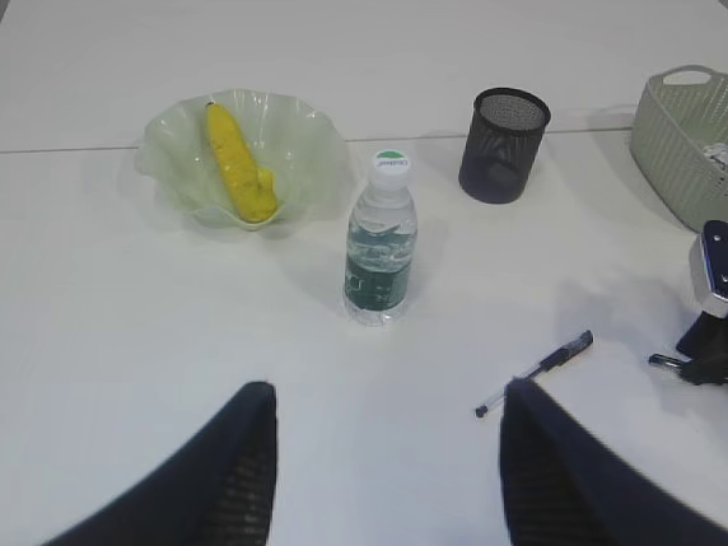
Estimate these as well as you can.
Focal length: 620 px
| pixel (97, 281) camera distance (cm) | 60.1 |
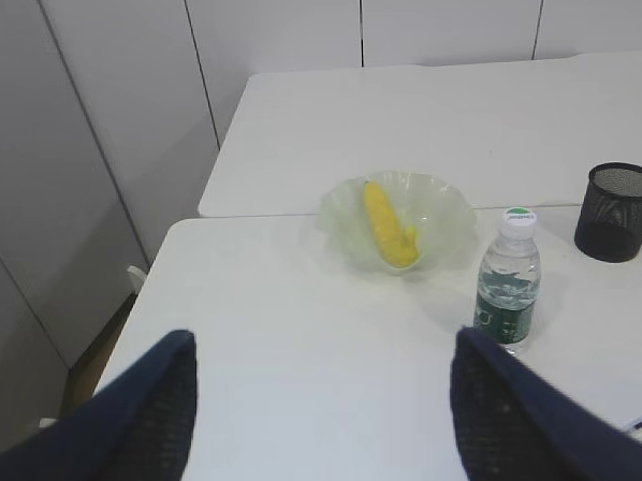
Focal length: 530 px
| pixel (264, 446) camera distance (cm) | 53.8 |
